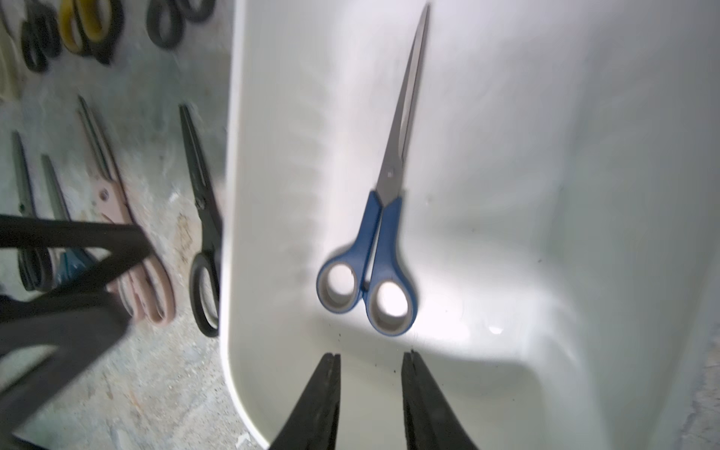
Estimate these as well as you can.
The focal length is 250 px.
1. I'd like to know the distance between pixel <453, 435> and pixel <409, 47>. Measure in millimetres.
Between pixel <453, 435> and pixel <409, 47>, the distance is 155 millimetres.
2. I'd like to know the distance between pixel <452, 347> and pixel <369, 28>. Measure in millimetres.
Between pixel <452, 347> and pixel <369, 28>, the distance is 179 millimetres.
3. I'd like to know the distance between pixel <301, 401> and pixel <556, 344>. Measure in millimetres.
Between pixel <301, 401> and pixel <556, 344>, the distance is 139 millimetres.
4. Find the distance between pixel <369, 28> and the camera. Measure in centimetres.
Pixel <369, 28> lies at roughly 14.0 centimetres from the camera.
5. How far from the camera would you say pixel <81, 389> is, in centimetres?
The estimated depth of pixel <81, 389> from the camera is 28.2 centimetres.
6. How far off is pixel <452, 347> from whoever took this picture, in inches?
Along the camera's viewing axis, pixel <452, 347> is 6.1 inches out.
